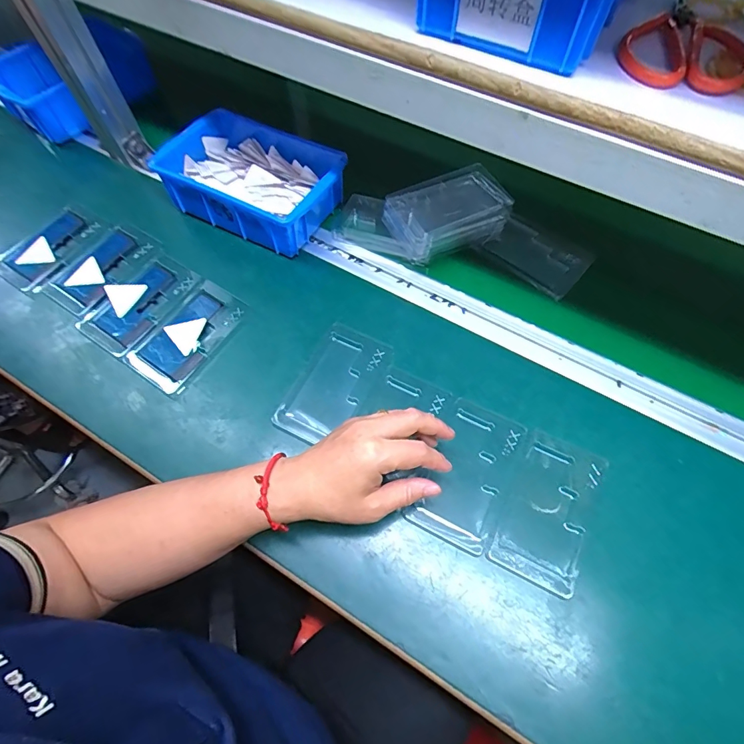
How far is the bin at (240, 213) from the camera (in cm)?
52.9
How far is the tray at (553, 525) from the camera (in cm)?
38.3
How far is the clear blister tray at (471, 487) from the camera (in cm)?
39.8
